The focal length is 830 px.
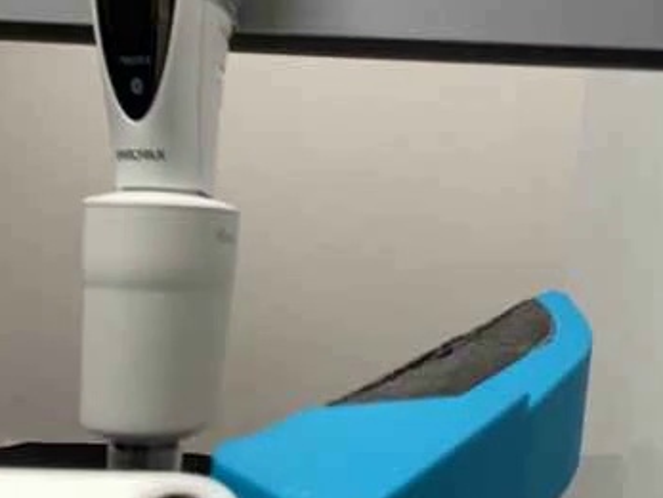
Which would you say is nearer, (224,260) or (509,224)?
(224,260)

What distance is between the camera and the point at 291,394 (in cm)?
97.5

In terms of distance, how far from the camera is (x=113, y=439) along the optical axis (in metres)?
0.209

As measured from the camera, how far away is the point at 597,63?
8.40 inches

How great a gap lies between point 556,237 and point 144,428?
0.695 metres

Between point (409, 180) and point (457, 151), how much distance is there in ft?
0.199

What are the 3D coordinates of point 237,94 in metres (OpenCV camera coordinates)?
(-0.103, -0.173, 0.942)

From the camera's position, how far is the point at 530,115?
2.748 ft

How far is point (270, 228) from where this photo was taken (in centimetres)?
94.9

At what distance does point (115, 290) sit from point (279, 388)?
79.0 cm

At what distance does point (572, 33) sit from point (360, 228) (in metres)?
0.711

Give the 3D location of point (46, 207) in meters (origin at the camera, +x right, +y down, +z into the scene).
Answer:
(-0.326, -0.051, 1.026)

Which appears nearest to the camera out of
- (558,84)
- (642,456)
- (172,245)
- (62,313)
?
(172,245)

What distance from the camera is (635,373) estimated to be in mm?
363

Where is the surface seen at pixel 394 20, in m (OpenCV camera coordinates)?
(0.017, -0.061, 0.217)

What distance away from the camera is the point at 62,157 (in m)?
1.010

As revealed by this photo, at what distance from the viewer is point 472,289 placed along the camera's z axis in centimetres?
87.8

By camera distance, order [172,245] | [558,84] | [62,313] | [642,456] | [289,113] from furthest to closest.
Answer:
[62,313]
[289,113]
[558,84]
[642,456]
[172,245]

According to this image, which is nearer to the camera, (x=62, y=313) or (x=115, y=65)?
(x=115, y=65)

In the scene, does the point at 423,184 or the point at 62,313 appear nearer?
the point at 423,184

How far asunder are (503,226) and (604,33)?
66.9 cm

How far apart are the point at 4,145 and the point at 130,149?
0.890 m

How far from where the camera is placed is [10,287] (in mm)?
1059
